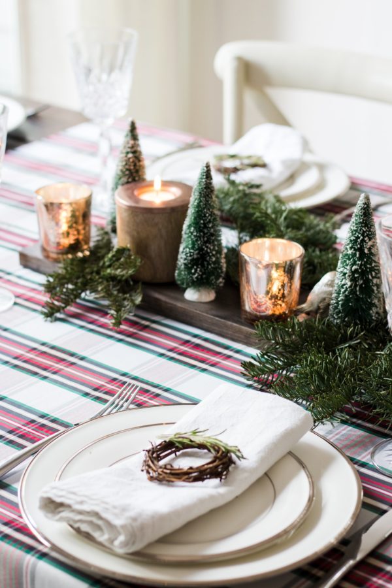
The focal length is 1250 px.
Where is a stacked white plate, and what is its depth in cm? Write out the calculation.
Pixel: (292, 190)
Edge pixels: (153, 163), (349, 186)
Size in the image = √((349 − 153)² + (186 − 163)²) = 197 px
Real size ≈ 24.8 cm
Depth = focal length × real size ÷ size in the image = 1250 × 24.8 ÷ 197 = 157.4 cm
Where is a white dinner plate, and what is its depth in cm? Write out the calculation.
Pixel: (223, 522)
Edge pixels: (64, 465), (297, 526)
Size in the image = √((297 − 64)² + (526 − 465)²) = 241 px
Real size ≈ 18.9 cm
Depth = focal length × real size ÷ size in the image = 1250 × 18.9 ÷ 241 = 98.0 cm
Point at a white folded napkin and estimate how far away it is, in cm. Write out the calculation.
Pixel: (179, 503)
Edge pixels: (71, 524), (302, 409)
Size in the image = √((302 − 71)² + (524 − 409)²) = 258 px
Real size ≈ 20.2 cm
Depth = focal length × real size ÷ size in the image = 1250 × 20.2 ÷ 258 = 97.9 cm
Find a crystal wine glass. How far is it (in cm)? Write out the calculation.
Pixel: (104, 86)
Edge pixels: (104, 29), (104, 210)
Size in the image = 210 − 29 = 181 px
Real size ≈ 23.5 cm
Depth = focal length × real size ÷ size in the image = 1250 × 23.5 ÷ 181 = 162.3 cm
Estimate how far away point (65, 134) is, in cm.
178.7
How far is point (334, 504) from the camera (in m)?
0.990
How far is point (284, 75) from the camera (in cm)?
197.2
